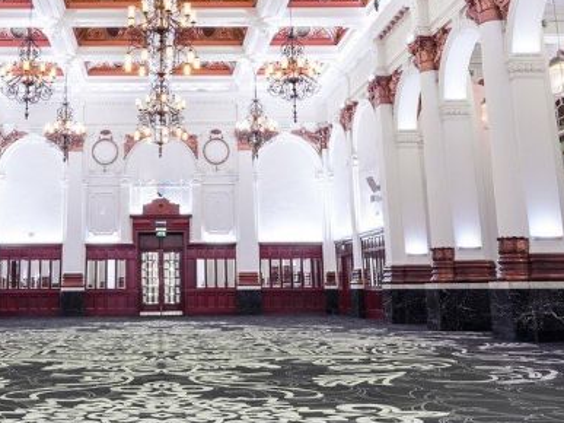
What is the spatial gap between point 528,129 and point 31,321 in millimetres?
10408

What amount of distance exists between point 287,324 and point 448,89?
504cm

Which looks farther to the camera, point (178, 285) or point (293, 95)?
point (178, 285)

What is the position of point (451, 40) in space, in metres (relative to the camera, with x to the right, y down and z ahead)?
(2.56, -2.69, 11.00)

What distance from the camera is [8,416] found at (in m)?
3.37

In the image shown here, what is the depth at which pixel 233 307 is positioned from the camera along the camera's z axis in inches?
715

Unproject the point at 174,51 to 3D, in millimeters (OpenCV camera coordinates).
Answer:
(-1862, -2738, 11353)

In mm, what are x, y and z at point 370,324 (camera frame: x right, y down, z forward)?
(1505, 1999, 13014)

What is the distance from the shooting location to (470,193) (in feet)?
37.0

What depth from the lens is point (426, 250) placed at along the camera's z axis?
12.9 meters

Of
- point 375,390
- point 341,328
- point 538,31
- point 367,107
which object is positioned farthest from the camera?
point 367,107

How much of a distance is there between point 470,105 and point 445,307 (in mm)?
3194

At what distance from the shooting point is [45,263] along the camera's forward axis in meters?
17.4

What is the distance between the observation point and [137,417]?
135 inches

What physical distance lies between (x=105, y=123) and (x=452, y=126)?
32.9 ft

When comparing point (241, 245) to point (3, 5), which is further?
point (241, 245)

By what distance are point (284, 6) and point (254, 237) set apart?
22.9ft

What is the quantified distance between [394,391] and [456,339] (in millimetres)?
4857

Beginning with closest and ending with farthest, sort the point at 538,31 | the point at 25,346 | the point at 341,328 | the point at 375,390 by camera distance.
the point at 375,390, the point at 25,346, the point at 538,31, the point at 341,328

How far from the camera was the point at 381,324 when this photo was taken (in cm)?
1305

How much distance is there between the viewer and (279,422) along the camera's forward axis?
11.2ft

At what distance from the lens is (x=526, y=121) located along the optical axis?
9.36m
